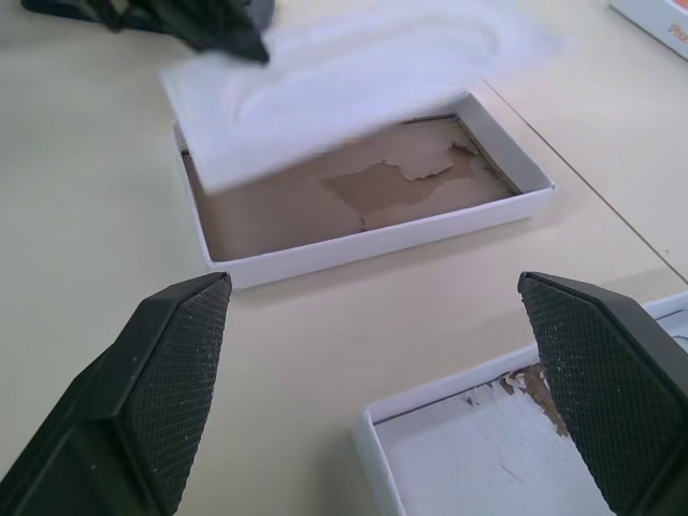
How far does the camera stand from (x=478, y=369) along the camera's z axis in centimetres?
16.3

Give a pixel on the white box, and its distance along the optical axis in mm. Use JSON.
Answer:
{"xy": [355, 210], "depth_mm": 220}

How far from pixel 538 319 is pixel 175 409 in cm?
7.6

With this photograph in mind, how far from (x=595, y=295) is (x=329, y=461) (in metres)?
0.109

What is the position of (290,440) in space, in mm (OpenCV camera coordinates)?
(-17, 65, 150)

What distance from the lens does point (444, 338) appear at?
0.186 meters

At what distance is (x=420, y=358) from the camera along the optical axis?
178 mm

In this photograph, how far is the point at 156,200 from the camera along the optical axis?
20.7cm

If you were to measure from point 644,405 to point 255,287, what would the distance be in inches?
5.90

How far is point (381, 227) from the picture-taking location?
215 millimetres

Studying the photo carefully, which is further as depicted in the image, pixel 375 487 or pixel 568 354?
pixel 375 487

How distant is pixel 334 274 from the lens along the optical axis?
0.644ft

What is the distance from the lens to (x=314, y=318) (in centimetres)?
18.1

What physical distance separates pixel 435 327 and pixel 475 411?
0.039 meters

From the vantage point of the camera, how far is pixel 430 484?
0.148 m

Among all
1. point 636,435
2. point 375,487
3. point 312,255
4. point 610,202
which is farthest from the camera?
point 610,202

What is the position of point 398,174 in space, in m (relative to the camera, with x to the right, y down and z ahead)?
(0.034, -0.047, 0.244)

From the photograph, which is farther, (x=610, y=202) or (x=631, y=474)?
(x=610, y=202)
